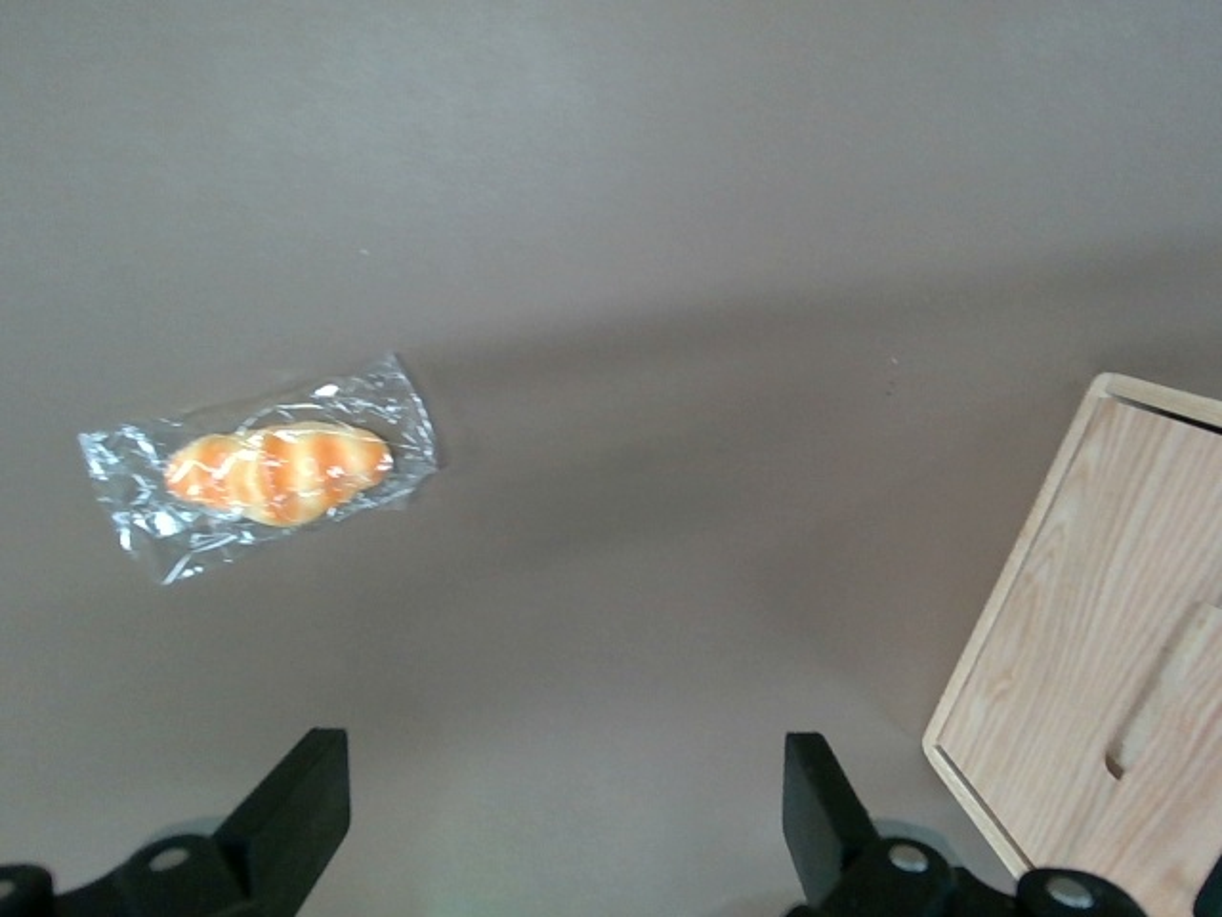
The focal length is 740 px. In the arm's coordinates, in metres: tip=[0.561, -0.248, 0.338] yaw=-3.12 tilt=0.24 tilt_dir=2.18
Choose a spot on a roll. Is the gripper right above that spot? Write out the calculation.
Roll: at (279, 472)
Going straight down, the gripper lands at: (521, 364)
Offset right in the image ≈ -0.145 m
Offset up in the image ≈ -0.050 m
Image right, in the arm's axes = (cos(yaw), sin(yaw)) = (cos(-3.12), sin(-3.12)) = (-1.000, -0.022)
Image up, in the arm's axes = (-sin(yaw), cos(yaw)) = (0.022, -1.000)
Move = offset right × image right + offset up × image up = -0.145 × (-1.000, -0.022) + (-0.050) × (0.022, -1.000) = (0.144, 0.053) m
Goal = tip + move = (0.561, -0.248) + (0.144, 0.053) = (0.705, -0.195) m
Distance to move = √(0.144² + 0.053²) = 0.153 m
Lined up (within 0.02 m)? 0.153 ≥ 0.02, so no
